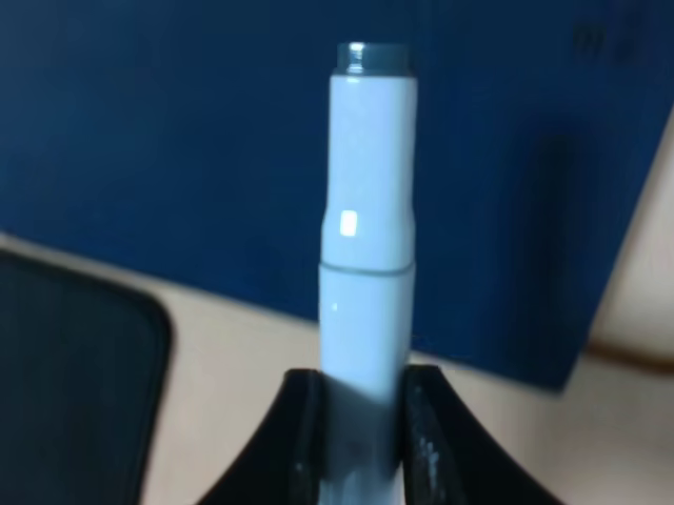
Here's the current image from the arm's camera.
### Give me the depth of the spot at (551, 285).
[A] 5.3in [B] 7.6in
B

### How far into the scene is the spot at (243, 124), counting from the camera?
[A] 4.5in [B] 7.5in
B

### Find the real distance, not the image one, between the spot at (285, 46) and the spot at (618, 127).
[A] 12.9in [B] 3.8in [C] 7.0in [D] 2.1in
B

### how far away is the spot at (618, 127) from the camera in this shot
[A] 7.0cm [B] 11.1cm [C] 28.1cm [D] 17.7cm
D

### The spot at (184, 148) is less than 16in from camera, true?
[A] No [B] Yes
B

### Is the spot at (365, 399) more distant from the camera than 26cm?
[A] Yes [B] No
B

